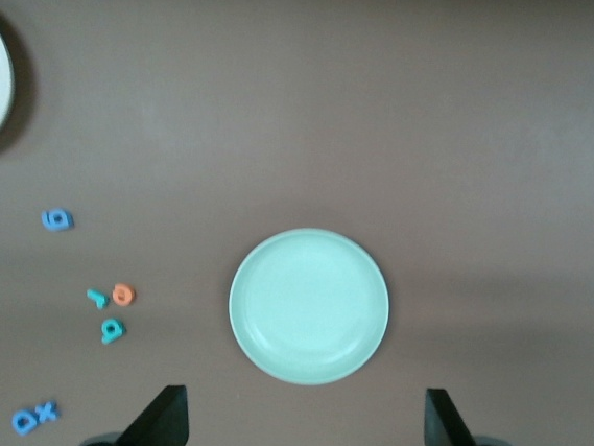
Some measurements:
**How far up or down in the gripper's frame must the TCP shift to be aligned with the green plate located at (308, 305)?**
5.3 centimetres down

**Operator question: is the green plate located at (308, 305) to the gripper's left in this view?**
yep

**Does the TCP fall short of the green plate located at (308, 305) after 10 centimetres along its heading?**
yep

